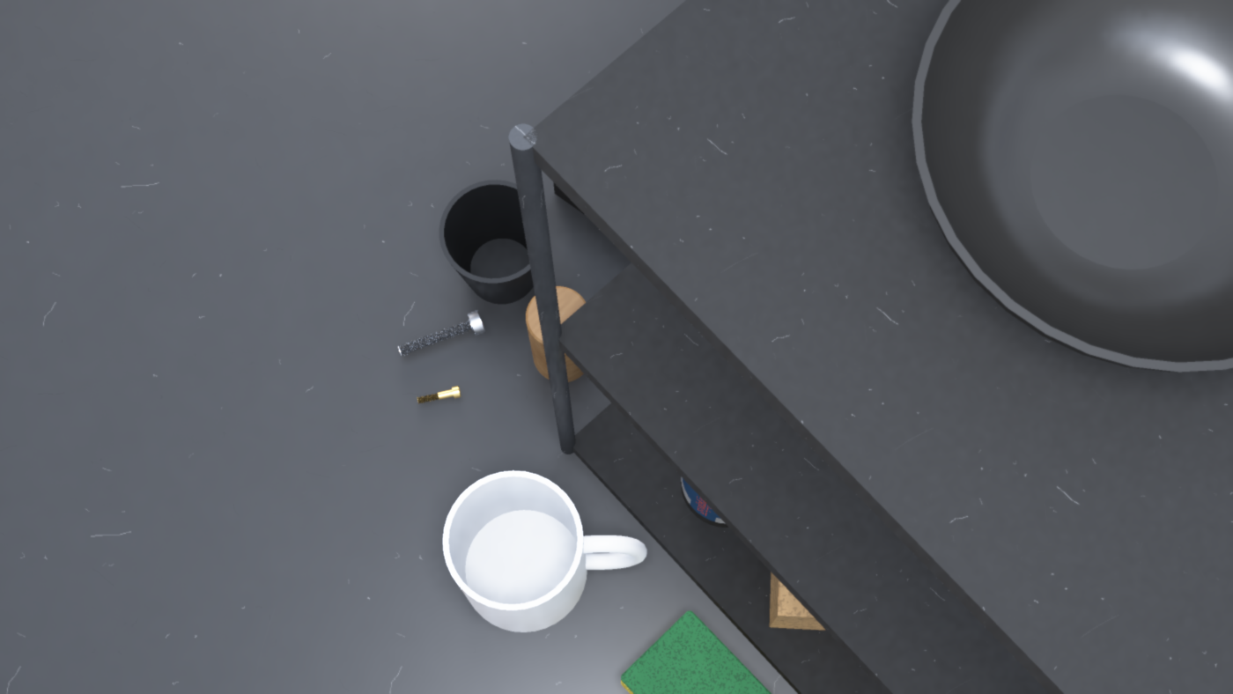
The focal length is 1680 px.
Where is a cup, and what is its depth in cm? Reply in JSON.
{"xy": [488, 240], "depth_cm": 110.9}
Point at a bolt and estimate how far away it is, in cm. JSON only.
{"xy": [441, 395], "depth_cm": 107.9}
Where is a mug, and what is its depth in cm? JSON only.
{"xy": [526, 550], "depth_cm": 105.4}
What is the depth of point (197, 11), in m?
1.162
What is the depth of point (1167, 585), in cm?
55.0
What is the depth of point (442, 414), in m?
1.082
